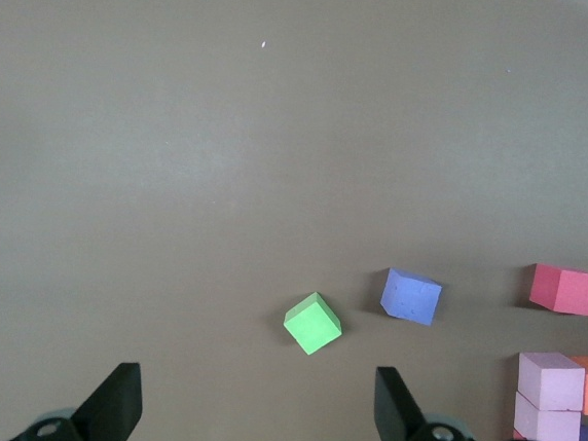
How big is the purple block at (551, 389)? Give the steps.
Physical size ~ 8.5 cm
Opposite edges: (551, 353), (551, 410)
Size in pixels = 410 - 353 = 57 px
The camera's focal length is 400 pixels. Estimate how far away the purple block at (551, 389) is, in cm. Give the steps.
Distance from the camera = focal length * physical size / size in pixels = 400 * 8.5 / 57 = 59.6 cm
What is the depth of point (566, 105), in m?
0.58
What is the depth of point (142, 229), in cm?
62.9
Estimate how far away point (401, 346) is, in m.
0.63
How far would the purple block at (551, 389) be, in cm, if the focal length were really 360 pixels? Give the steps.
Distance from the camera = focal length * physical size / size in pixels = 360 * 8.5 / 57 = 53.7 cm
